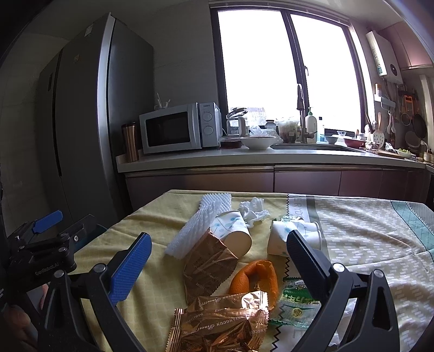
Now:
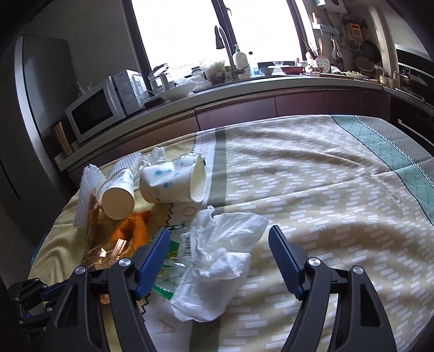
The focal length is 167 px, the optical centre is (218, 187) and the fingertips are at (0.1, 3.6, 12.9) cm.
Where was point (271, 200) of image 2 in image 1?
[360, 267]
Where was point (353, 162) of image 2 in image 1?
[405, 243]
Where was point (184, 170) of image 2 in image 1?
[311, 234]
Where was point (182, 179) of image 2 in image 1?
[315, 243]
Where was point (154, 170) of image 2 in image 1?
[283, 227]
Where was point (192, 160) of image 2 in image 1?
[314, 227]
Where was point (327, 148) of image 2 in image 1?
[389, 231]
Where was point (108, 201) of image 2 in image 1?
[232, 242]
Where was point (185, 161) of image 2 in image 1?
[307, 225]
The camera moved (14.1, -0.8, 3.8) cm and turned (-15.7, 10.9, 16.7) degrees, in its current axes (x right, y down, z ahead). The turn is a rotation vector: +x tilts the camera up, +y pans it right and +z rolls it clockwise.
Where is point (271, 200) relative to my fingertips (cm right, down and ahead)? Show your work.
Same point in image 1: (360, 267)
Lens distortion: too large to triangulate
Depth ≈ 18.3 cm
Right of the camera ≈ 6.1 cm
Down from the camera ≈ 1.5 cm
From the fingertips = (right, down, depth) − fingertips = (6.1, 1.5, 18.3) − (0.1, 3.6, 12.9) = (6.0, -2.1, 5.4) cm
If I closed now, would that point be between the fingertips? no
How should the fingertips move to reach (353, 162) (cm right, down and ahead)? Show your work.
Same point in image 1: (405, 243)
Lens distortion: too large to triangulate
Depth ≈ 19.1 cm
Right of the camera ≈ 20.8 cm
Down from the camera ≈ -3.9 cm
From the fingertips = (right, down, depth) − fingertips = (20.8, -3.9, 19.1) − (0.1, 3.6, 12.9) = (20.7, -7.5, 6.2) cm
If I closed now, would that point be between the fingertips? no
